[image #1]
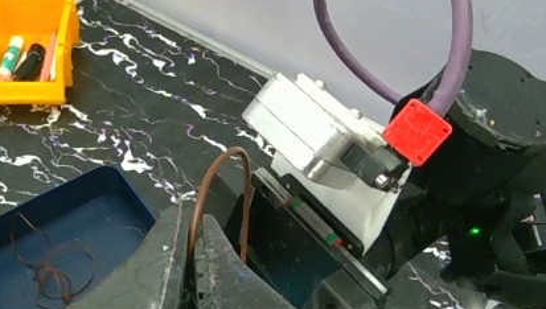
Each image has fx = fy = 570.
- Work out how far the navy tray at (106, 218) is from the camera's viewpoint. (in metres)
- 0.653 metres
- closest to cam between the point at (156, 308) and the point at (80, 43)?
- the point at (156, 308)
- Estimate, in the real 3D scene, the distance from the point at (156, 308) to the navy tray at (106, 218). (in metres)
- 0.603 metres
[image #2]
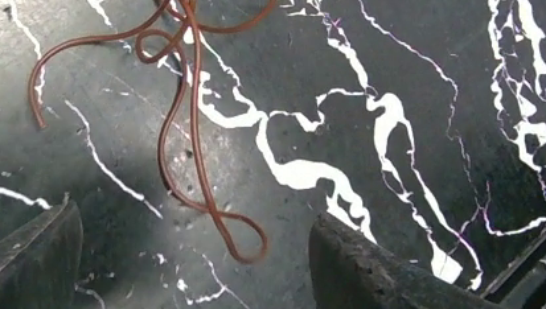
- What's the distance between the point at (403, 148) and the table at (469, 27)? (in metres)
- 0.063 metres
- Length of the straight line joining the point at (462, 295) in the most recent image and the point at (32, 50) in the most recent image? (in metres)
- 0.153 metres
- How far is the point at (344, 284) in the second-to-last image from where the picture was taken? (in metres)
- 0.236 metres
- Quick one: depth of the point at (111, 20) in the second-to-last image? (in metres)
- 0.878 metres
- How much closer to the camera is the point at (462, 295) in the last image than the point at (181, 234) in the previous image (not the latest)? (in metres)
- 0.026 metres
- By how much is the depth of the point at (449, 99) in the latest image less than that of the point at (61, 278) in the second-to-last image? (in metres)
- 0.337 metres
